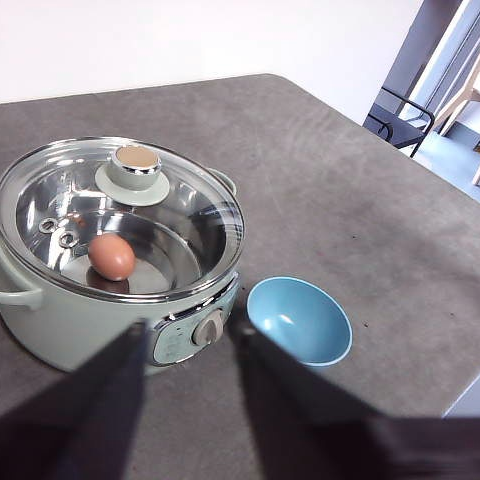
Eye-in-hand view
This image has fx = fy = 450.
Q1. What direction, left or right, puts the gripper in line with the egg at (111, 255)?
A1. The answer is left.

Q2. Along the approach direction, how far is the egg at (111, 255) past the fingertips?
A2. 319 mm or so.

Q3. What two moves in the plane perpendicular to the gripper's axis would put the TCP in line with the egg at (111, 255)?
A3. The gripper should go 84 mm left and 107 mm down.

